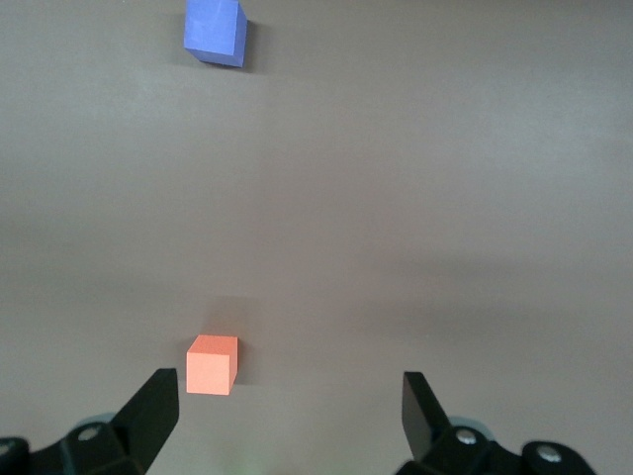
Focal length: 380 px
So how far is point column 616, row 399 from the orange block located at column 213, row 364? Answer in a sentence. Answer: The distance separating point column 616, row 399 and the orange block located at column 213, row 364 is roughly 64.5 centimetres.
Does the orange block located at column 213, row 364 lie farther from the camera than point column 616, row 399? Answer: no
Estimate how far from the lens point column 87, row 296 is. Answer in a sentence. Answer: Along the camera's viewing axis, point column 87, row 296 is 57.2 centimetres out.
depth from camera for point column 206, row 265
Answer in a sentence. Answer: From the viewpoint of this photo, point column 206, row 265 is 56.5 centimetres away.
Is point column 320, row 16 less than 60 centimetres from the camera? Answer: yes
How much larger is the depth of point column 421, row 265 than that of point column 196, row 54? Answer in a sentence. Answer: In this image, point column 421, row 265 is behind point column 196, row 54 by roughly 9.4 centimetres.
